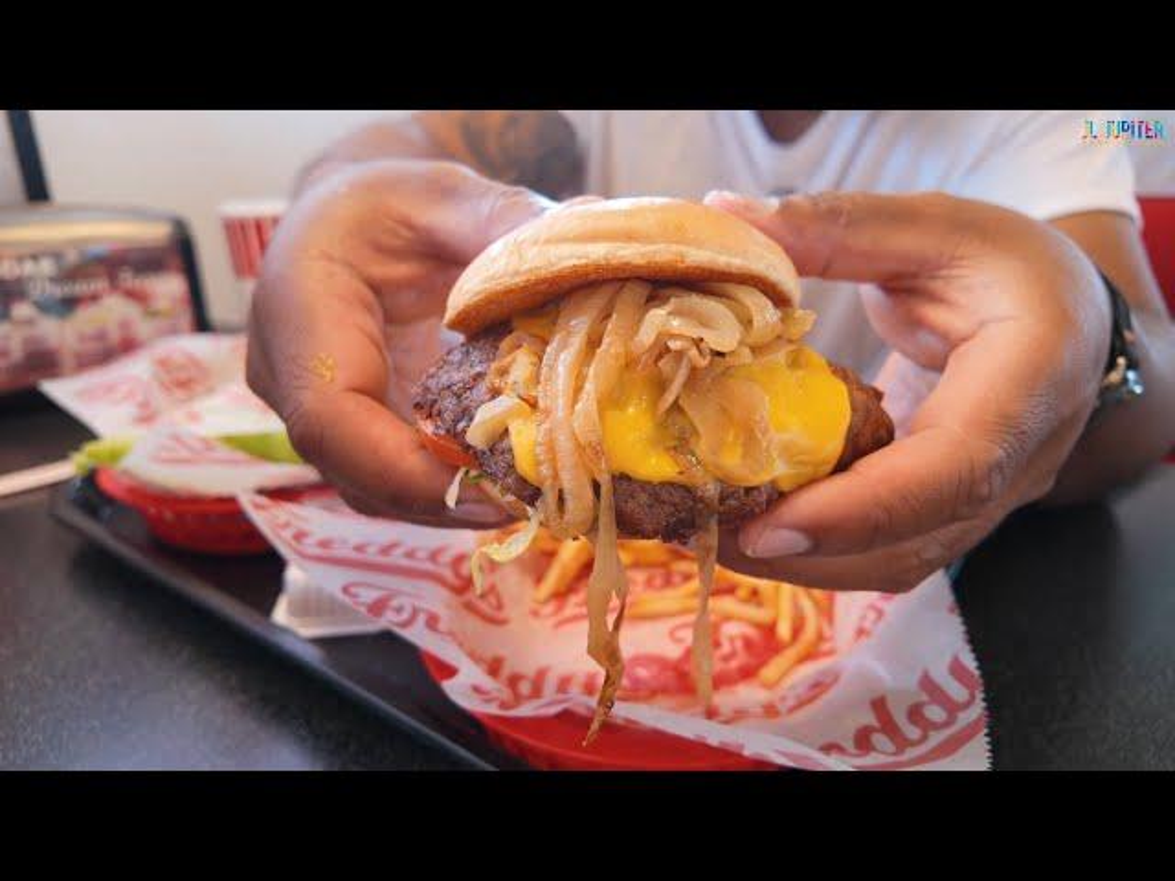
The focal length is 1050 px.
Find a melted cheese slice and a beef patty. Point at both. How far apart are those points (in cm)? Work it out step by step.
Melted cheese slice: pixel (788, 415), depth ≈ 33.2 cm
Beef patty: pixel (630, 494), depth ≈ 32.4 cm
Gap in the image plane ≈ 5.6 cm
Depth gap = 33.2 − 32.4 = 0.8 cm
Straight-line distance = √(gap in the image plane² + depth gap²) = √(5.6² + 0.8²) = 5.7 cm
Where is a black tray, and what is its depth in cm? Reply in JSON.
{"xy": [250, 613], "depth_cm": 44.5}
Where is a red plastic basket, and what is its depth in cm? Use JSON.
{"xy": [604, 751], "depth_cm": 36.4}
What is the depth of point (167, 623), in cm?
47.1
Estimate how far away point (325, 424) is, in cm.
35.9
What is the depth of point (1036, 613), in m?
0.479
